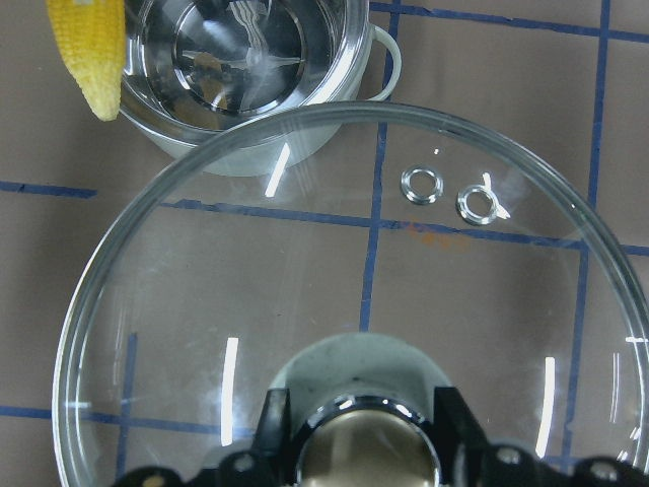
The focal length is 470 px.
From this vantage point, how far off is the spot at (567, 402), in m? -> Roughly 0.515 m from the viewpoint.
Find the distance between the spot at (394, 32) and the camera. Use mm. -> It's 518 mm away.
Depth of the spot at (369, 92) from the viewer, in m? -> 0.513 m or so.
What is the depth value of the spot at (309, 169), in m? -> The depth is 0.494 m.
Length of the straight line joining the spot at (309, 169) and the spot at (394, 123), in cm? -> The distance is about 29.9 cm.
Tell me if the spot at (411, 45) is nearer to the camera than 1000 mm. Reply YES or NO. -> YES
